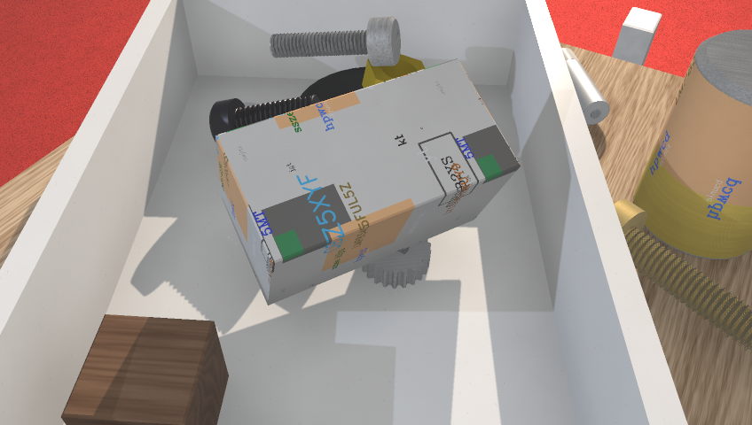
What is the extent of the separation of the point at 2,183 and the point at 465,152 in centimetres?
164.2

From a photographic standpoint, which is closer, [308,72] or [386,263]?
[386,263]

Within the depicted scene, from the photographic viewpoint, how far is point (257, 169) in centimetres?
27.6

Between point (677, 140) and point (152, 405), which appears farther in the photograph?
point (677, 140)

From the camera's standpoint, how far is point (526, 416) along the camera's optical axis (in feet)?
0.98

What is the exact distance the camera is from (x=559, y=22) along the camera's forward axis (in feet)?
7.38

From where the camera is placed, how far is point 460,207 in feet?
1.06

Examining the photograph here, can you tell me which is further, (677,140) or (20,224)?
(20,224)

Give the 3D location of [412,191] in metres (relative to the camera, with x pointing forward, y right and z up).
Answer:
(0.285, 0.016, 0.009)

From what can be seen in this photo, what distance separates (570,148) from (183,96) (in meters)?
0.27

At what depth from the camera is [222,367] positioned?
0.963 ft

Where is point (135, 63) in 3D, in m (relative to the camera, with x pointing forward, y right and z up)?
(0.366, -0.137, 0.085)

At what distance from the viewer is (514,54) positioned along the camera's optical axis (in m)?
0.46

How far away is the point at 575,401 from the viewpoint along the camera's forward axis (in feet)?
0.98

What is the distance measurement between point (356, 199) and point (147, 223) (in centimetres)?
16.0

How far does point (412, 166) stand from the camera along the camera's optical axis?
290 millimetres

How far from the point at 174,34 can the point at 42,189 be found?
13.1 cm

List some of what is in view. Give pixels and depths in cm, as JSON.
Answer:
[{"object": "bolt", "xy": [683, 278], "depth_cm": 33.1}]
